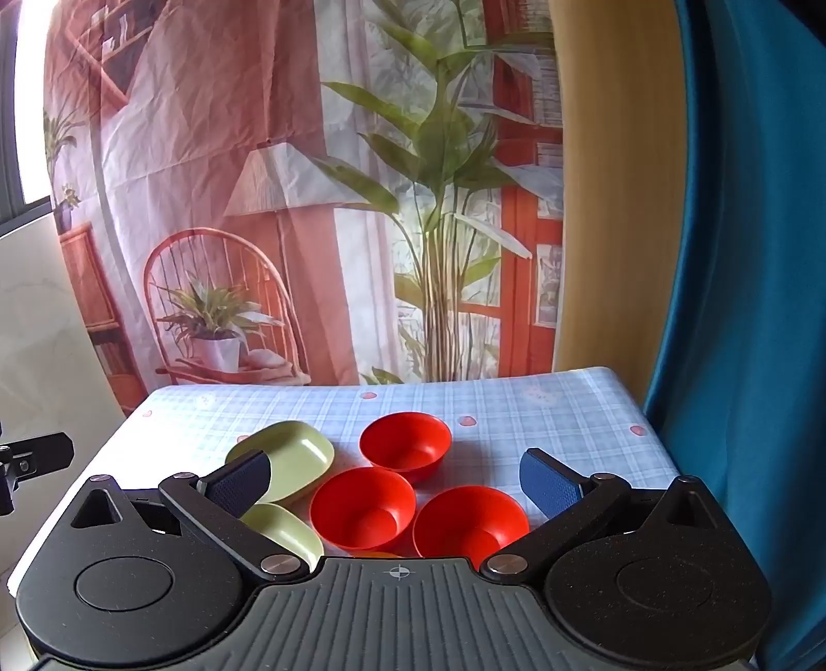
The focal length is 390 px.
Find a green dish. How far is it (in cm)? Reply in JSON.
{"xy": [299, 452], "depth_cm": 56.2}
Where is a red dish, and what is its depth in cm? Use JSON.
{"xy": [362, 509], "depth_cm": 45.7}
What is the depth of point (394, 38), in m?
0.47
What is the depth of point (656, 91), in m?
0.44
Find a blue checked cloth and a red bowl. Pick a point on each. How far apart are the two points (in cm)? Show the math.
Blue checked cloth: at (583, 418), depth: about 56.0 cm
Red bowl: at (406, 443), depth: about 54.6 cm
Offset in the image plane: about 28.6 cm
Depth offset = 56.0 - 54.6 = 1.4 cm
Straight-line distance = sqrt(offset in the image plane^2 + depth offset^2) = sqrt(28.6^2 + 1.4^2) = 28.6 cm
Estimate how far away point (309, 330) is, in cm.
78.9
